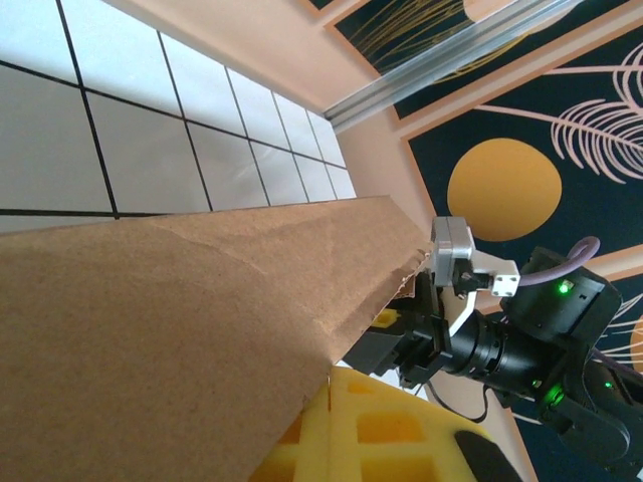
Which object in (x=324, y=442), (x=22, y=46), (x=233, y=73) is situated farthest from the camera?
(x=233, y=73)

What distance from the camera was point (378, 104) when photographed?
0.761 metres

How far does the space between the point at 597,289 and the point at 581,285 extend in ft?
0.041

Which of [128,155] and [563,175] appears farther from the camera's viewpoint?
[563,175]

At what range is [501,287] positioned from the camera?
0.275m

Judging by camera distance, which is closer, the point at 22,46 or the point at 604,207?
the point at 22,46

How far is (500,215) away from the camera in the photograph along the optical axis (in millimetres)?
686

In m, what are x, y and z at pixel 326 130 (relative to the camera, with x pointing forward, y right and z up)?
(0.707, 0.011, 0.201)

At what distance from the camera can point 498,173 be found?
0.685m

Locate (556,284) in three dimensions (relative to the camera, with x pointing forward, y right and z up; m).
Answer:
(0.297, 0.178, -0.031)

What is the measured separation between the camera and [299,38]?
1.787 ft

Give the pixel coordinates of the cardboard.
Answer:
(151, 331)

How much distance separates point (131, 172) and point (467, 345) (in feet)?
0.972

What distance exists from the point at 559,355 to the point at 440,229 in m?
0.148

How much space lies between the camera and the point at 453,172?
2.357 feet

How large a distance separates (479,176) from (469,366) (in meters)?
0.467

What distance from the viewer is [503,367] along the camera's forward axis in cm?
32.1

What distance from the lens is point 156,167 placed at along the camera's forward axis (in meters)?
0.327
